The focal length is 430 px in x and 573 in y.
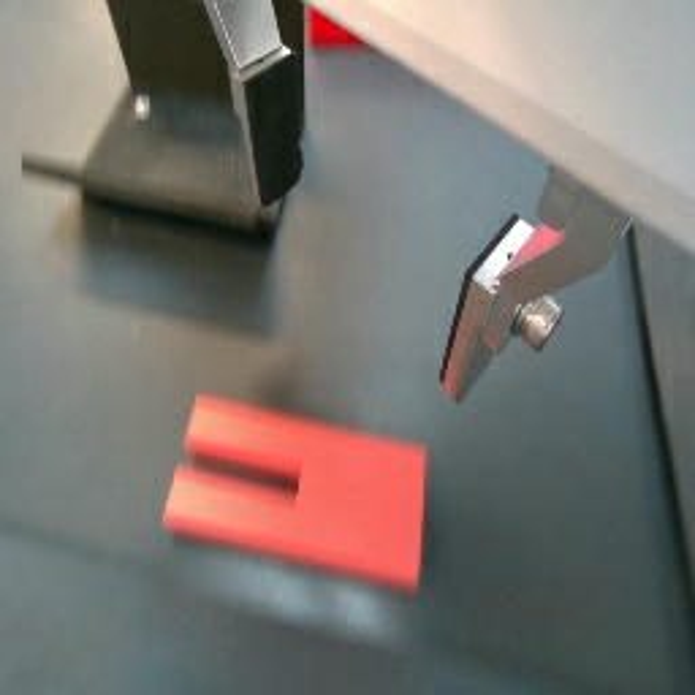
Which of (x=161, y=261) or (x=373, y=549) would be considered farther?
(x=161, y=261)

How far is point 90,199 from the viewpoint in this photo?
0.808 ft

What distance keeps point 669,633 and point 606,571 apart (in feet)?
0.085

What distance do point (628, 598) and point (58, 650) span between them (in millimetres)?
211

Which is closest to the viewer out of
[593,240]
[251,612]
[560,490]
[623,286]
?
[593,240]

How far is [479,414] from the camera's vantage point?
20.3cm

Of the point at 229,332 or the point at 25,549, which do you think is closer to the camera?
the point at 25,549

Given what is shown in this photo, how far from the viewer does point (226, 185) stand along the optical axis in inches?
9.70

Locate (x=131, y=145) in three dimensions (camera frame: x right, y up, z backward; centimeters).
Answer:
(-12.7, 9.3, -25.6)

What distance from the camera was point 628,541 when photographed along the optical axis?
18.2 centimetres

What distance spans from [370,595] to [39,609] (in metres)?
0.117

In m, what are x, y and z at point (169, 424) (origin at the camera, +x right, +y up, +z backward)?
(-0.078, -0.027, -0.194)

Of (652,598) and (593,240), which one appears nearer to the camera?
(593,240)

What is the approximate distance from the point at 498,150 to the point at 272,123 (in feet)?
0.595

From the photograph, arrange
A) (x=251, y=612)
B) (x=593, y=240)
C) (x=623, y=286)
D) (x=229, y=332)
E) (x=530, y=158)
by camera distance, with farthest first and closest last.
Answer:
(x=530, y=158)
(x=623, y=286)
(x=229, y=332)
(x=251, y=612)
(x=593, y=240)

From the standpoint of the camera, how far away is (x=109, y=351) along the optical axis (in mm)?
207

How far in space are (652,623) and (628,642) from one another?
1.3cm

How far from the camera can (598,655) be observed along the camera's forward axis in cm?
16.4

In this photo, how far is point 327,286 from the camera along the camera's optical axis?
9.03 inches

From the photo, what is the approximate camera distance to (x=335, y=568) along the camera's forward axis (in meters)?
0.173

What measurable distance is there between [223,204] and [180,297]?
0.157 feet

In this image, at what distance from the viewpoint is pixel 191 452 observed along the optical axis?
0.190m

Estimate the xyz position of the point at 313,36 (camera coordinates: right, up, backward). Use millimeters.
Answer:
(-19, 173, -313)
